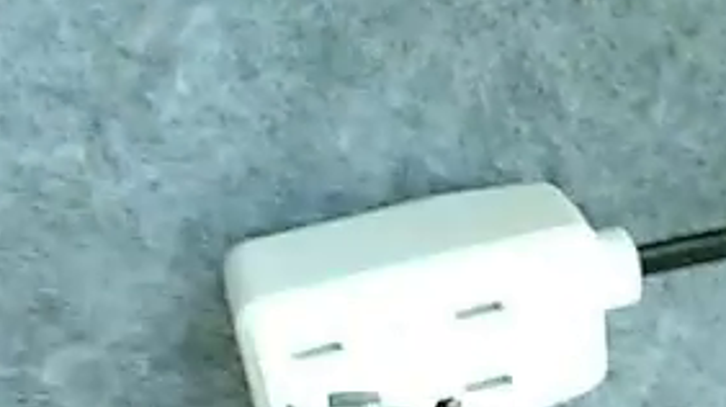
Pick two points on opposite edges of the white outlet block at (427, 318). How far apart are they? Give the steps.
Actual span ≈ 5.6 cm
Edge pixels: (243, 355), (640, 276)
Span in the image = √((640 − 243)² + (355 − 276)²) = 405 px
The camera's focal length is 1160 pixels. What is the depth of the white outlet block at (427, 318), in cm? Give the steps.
Depth = focal length × actual span / span in the image = 1160 × 5.6 / 405 = 16.0 cm
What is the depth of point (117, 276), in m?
0.162
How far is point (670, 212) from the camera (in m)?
0.178
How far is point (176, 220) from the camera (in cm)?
16.1
